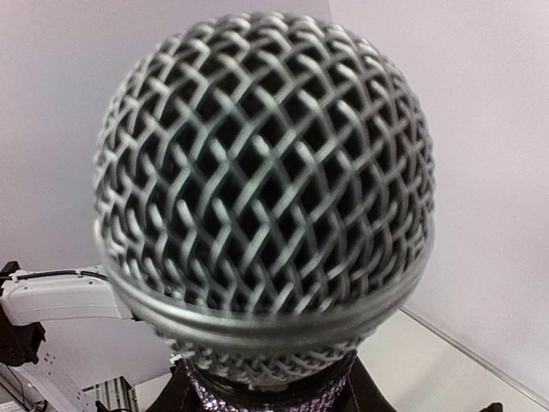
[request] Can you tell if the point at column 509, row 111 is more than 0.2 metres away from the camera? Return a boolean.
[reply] true
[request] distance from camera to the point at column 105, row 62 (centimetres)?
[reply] 42.4 centimetres
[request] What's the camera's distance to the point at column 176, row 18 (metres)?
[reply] 0.455 metres
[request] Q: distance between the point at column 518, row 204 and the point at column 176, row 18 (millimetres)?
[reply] 688 millimetres
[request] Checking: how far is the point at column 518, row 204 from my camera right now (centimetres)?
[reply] 37.0 centimetres
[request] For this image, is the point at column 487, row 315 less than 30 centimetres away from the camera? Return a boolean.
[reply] false
